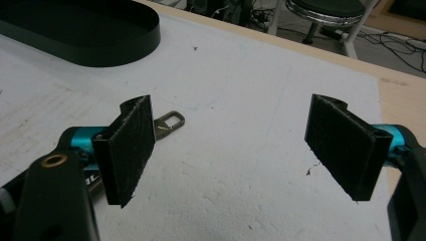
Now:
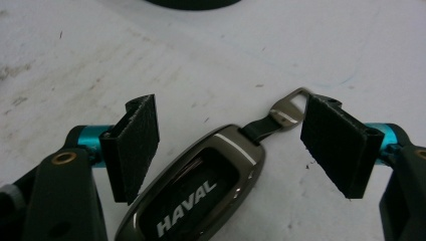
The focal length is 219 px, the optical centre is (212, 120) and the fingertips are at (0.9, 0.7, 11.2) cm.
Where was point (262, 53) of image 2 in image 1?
[153, 91]
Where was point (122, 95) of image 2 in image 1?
[43, 129]
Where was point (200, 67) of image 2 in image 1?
[105, 105]
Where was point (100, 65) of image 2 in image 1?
[29, 110]
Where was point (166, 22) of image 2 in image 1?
[85, 77]
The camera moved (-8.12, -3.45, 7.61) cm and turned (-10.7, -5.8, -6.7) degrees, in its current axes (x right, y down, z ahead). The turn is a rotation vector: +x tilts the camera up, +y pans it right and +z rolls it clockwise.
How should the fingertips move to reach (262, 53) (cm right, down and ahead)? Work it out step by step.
In image 1: (153, 91)
Lens distortion: small
Without the rotation = (153, 91) rotated by (10.7, 5.8, 6.7) degrees = (180, 43)
Parallax in x = 180 - 262 = -82 px
Pixels from centre = 180 - 212 = -32 px
Depth = (focal length * move right - pixels from centre * move ahead) / parallax = (219 * (-8.12) - (-32) * 7.61) / (-82) = (-1778.28 - (-243.52)) / (-82) = -1534.76 / (-82) = 18.7 cm
Right of the camera = (x - centre x) * depth / focal length = (262 - 212) * 18.7 / 219 = 4.3 cm
Down from the camera = (y - centre y) * depth / focal length = (53 - 120) * 18.7 / 219 = -5.7 cm
From the fingertips = (right, down, depth) - fingertips = (4.3, -5.7, 18.7) - (0.9, 0.7, 11.2) = (3.4, -6.4, 7.5) cm
If I closed now, would that point be between the fingertips? no
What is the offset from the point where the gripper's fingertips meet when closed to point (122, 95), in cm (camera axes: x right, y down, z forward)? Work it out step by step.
In image 1: (43, 129)
Lens distortion: small
Without the rotation = (43, 129) rotated by (10.7, 5.8, 6.7) degrees = (76, 71)
Parallax in x = 76 - 122 = -46 px
Pixels from centre = 76 - 212 = -136 px
Depth = (focal length * move right - pixels from centre * move ahead) / parallax = (219 * (-8.12) - (-136) * 7.61) / (-46) = (-1778.28 - (-1034.96)) / (-46) = -743.32 / (-46) = 16.2 cm
Right of the camera = (x - centre x) * depth / focal length = (122 - 212) * 16.2 / 219 = -6.7 cm
Down from the camera = (y - centre y) * depth / focal length = (95 - 120) * 16.2 / 219 = -1.8 cm
From the fingertips = (right, down, depth) - fingertips = (-6.7, -1.8, 16.2) - (0.9, 0.7, 11.2) = (-7.6, -2.5, 5.0) cm
If I closed now, would that point be between the fingertips? no
